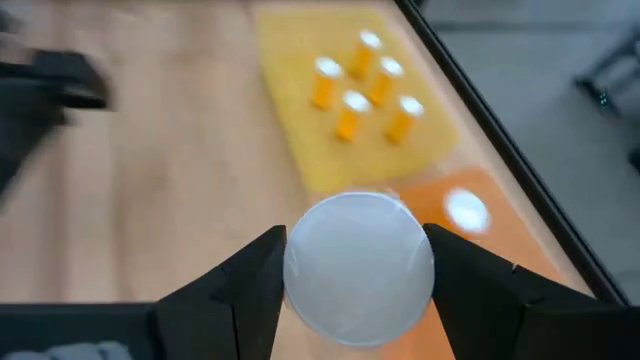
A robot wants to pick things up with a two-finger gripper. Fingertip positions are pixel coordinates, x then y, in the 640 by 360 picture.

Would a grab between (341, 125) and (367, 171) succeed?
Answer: No

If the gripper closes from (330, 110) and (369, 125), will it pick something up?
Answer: Yes

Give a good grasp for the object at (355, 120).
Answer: [[332, 111], [366, 126]]

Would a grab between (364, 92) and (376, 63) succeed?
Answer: No

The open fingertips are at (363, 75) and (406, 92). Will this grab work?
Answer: Yes

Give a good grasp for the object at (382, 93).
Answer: [[369, 76], [400, 92]]

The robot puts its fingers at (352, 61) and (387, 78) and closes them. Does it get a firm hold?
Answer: No

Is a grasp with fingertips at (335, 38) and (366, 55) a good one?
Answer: No

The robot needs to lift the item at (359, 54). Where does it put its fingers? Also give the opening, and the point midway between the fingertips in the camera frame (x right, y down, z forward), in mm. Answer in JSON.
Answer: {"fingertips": [[349, 51], [379, 63]], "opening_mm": 47, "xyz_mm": [63, -181, 470]}

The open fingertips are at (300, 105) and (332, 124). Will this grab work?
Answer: No

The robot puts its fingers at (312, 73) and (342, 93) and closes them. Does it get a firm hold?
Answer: Yes

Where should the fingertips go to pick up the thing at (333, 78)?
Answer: [[307, 75], [341, 96]]

